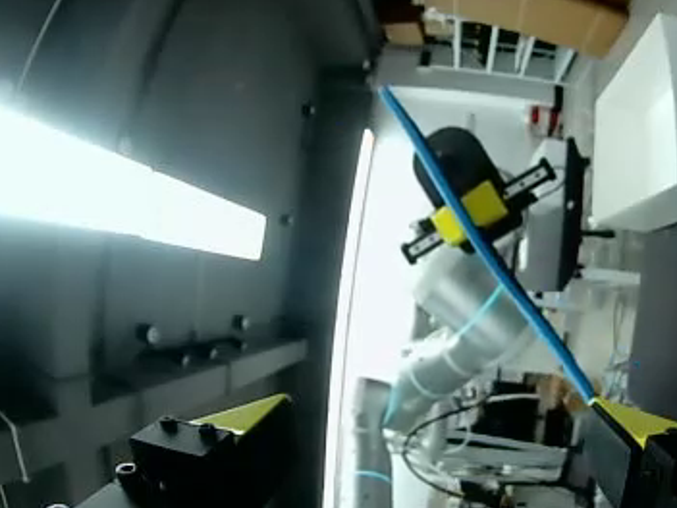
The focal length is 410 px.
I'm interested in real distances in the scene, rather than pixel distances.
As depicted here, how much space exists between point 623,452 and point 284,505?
20.140ft

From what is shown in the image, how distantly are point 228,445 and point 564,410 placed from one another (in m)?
2.692

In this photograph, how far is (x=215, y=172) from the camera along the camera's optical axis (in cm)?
352.6

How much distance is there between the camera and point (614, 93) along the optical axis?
0.648m

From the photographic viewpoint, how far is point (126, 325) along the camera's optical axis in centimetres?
263.4

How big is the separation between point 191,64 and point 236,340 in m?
2.587

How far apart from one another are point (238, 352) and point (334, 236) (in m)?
1.978

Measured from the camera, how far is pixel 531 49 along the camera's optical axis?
3828 mm

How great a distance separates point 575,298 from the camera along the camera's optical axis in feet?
10.439

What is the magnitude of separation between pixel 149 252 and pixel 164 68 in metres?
1.320

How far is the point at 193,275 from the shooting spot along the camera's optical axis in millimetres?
3407

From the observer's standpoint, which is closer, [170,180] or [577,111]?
[170,180]

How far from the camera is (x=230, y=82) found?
3430mm

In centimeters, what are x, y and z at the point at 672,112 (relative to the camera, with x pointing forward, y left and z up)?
(40.5, -45.2, 20.7)

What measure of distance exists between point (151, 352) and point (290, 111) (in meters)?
3.047

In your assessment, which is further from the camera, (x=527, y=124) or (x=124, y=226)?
(x=527, y=124)

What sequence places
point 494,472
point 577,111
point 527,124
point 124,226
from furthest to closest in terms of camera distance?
1. point 527,124
2. point 577,111
3. point 494,472
4. point 124,226

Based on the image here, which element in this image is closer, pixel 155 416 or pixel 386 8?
pixel 155 416

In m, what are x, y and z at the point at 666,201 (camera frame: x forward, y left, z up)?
(0.478, -0.498, 0.086)

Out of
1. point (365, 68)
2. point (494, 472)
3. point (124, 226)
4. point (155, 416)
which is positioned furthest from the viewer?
point (365, 68)

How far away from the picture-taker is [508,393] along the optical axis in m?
4.167

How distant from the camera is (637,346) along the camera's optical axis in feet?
2.294

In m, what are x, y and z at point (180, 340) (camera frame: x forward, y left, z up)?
(3.265, 1.381, -0.711)
